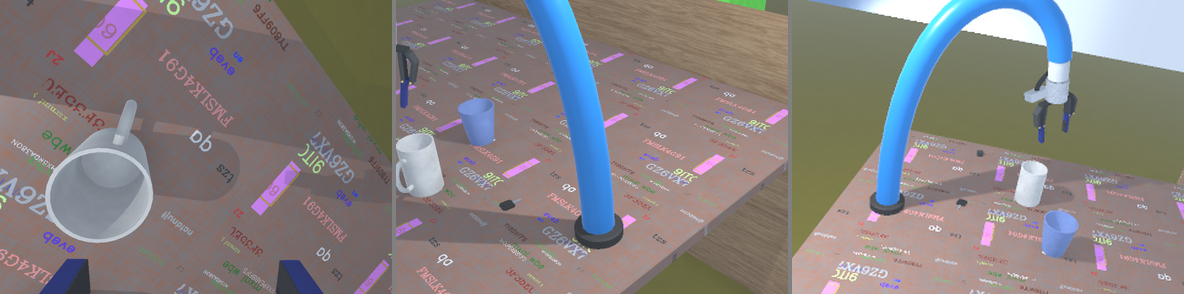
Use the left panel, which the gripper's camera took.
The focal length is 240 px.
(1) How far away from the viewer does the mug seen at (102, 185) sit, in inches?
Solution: about 11.0 in
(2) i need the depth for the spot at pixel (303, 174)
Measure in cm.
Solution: about 35.2 cm
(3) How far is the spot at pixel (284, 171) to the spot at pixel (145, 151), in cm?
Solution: about 19.7 cm
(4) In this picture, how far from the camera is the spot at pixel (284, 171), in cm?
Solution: about 34.2 cm
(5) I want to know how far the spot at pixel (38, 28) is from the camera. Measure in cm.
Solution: about 23.6 cm
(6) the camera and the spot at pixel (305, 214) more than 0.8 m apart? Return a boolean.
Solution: false
